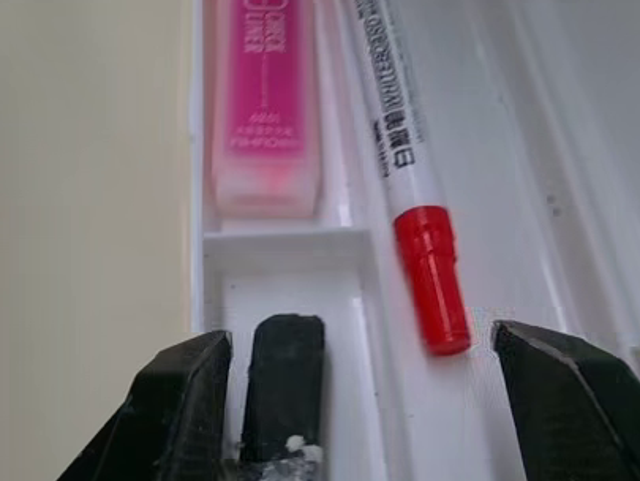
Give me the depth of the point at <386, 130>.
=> 0.154 meters
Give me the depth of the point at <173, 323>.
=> 0.136 meters
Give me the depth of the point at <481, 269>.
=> 0.144 meters
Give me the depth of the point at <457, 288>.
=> 0.135 meters
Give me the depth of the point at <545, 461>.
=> 0.084 meters
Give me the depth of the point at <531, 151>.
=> 0.160 meters
